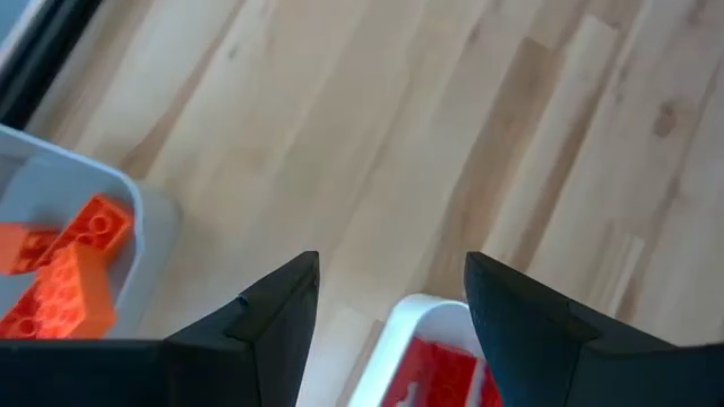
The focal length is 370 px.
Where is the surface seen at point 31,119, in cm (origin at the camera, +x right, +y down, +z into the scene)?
(-25.4, -6.7, 27.6)

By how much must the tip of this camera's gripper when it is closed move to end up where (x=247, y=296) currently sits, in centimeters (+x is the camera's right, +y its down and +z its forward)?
(-3.4, -0.1, -3.5)

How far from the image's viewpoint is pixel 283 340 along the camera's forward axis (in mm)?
71

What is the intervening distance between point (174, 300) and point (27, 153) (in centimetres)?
15.0

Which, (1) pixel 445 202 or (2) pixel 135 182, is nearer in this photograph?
(2) pixel 135 182

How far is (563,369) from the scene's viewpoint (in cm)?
6.5

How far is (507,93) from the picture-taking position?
1.048 ft

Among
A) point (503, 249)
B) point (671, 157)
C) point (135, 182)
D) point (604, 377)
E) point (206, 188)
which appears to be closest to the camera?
point (604, 377)

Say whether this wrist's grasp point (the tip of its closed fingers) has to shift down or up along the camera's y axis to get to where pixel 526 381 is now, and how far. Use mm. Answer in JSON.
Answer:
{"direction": "down", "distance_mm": 17}

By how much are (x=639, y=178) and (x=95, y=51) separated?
0.471 metres

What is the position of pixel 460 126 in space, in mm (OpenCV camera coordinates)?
(82, -69, 313)

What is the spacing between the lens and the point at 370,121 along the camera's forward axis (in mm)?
305

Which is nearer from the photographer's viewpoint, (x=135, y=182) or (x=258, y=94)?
(x=135, y=182)

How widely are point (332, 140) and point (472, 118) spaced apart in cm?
12.2

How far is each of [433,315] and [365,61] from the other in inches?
8.57

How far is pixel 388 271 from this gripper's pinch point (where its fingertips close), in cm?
19.2

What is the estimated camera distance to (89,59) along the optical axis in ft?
0.929

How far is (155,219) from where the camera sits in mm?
237

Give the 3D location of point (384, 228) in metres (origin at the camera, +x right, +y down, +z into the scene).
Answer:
(0.016, 0.018, 0.300)

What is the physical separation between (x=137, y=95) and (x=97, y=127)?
3.8 centimetres

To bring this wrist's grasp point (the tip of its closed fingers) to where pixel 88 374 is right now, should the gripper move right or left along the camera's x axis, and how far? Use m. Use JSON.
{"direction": "left", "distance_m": 0.036}

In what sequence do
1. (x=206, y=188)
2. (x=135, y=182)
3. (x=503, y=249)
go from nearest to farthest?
1. (x=135, y=182)
2. (x=206, y=188)
3. (x=503, y=249)

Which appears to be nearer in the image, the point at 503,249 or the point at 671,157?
the point at 503,249

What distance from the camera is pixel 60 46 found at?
0.898 ft

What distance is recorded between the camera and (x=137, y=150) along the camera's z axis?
283 mm

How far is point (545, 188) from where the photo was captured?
0.317 meters

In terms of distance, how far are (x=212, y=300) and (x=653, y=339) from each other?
11.08 inches
